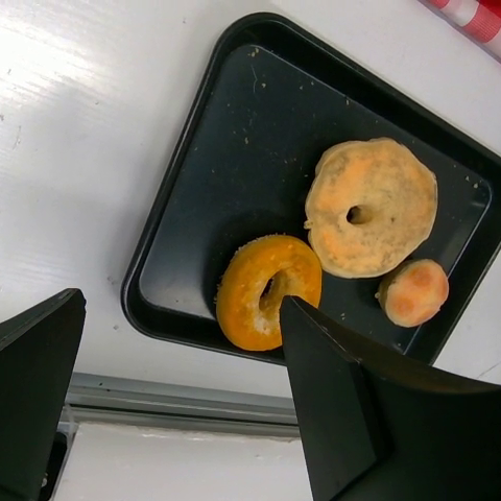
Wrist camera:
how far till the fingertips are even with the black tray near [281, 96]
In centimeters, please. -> 20.0 centimetres
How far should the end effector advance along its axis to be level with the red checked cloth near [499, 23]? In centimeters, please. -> 26.5 centimetres
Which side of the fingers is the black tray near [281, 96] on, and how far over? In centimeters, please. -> 6.7 centimetres right
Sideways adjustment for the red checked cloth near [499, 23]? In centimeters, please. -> 24.3 centimetres right
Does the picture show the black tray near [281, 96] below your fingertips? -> no
